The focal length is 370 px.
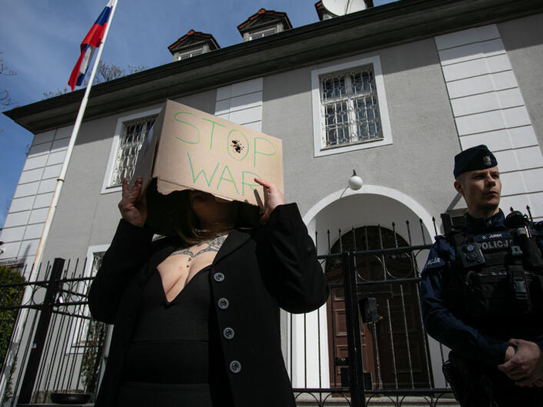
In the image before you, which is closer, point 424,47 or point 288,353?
point 288,353

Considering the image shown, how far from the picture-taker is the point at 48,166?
10.1 meters

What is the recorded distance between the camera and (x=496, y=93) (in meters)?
6.60

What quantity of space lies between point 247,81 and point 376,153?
155 inches

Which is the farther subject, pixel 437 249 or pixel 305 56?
pixel 305 56

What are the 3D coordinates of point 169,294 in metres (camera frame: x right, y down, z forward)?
(-0.40, 0.36, 1.46)

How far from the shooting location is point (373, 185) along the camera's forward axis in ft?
21.9

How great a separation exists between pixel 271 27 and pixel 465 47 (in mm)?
5389

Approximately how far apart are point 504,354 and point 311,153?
6.15 metres

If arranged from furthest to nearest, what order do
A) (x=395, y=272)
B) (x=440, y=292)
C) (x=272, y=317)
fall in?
(x=395, y=272) > (x=440, y=292) > (x=272, y=317)

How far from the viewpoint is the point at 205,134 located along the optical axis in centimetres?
176

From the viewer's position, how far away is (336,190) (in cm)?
692

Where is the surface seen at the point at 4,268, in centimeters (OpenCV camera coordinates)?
(-541, 132, 767)

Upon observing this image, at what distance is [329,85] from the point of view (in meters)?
8.43

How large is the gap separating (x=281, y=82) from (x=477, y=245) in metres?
7.42

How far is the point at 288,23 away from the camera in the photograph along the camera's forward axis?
1049cm

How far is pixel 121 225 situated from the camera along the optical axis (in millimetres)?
1740

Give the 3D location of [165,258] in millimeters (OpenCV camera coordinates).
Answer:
(-476, 249, 1673)

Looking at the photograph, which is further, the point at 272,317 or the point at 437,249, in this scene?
the point at 437,249

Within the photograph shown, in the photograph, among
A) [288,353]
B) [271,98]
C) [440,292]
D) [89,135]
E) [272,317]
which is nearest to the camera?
[272,317]

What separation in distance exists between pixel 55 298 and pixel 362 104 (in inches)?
263

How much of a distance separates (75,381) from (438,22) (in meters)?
10.2

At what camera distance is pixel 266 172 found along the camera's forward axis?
5.85ft
